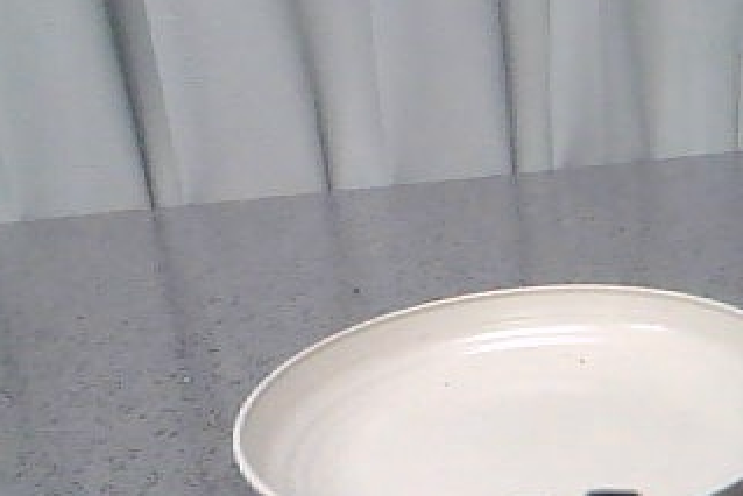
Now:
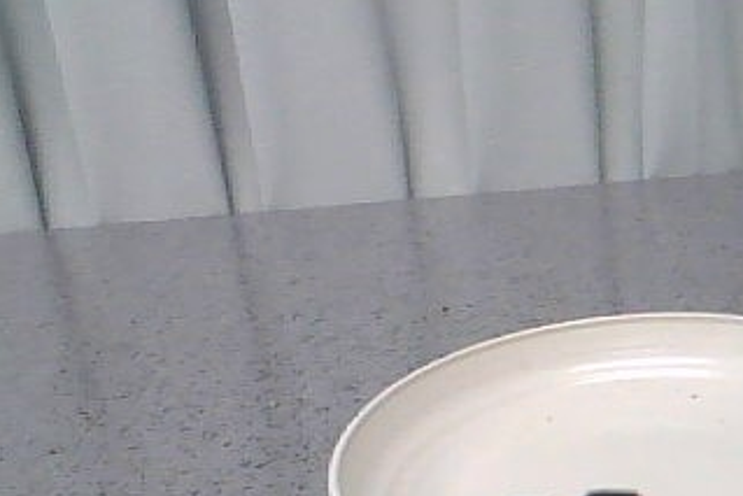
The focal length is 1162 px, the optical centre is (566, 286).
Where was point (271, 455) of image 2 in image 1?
[184, 424]
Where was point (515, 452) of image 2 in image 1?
[412, 413]
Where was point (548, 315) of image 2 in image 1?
[453, 294]
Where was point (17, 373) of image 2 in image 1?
out of view
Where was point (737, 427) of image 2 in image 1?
[616, 386]
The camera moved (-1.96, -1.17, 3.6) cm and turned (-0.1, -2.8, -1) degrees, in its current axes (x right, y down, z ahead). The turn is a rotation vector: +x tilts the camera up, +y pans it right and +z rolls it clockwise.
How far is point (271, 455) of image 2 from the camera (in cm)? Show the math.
In image 1: (184, 424)
Lens distortion: small
Corrected for the turn = (184, 424) rotated by (0.1, 2.8, 1) degrees = (244, 414)
Disparity in y = 414 - 455 = -41 px
Pixels from centre = 414 - 286 = 128 px
Depth = (focal length * move down - pixels from centre * move ahead) / disparity = (1162 * (-1.17) - 128 * 3.6) / (-41) = (-1359.54 - 460.8) / (-41) = -1820.34 / (-41) = 44.4 cm
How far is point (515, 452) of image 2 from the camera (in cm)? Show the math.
In image 1: (412, 413)
Lens distortion: small
Corrected for the turn = (412, 413) rotated by (0.1, 2.8, 1) degrees = (467, 408)
Disparity in x = 467 - 515 = -48 px
Pixels from centre = 467 - 566 = -99 px
Depth = (focal length * move right - pixels from centre * move ahead) / disparity = (1162 * (-1.96) - (-99) * 3.6) / (-48) = (-2277.52 - (-356.4)) / (-48) = -1921.12 / (-48) = 40.0 cm
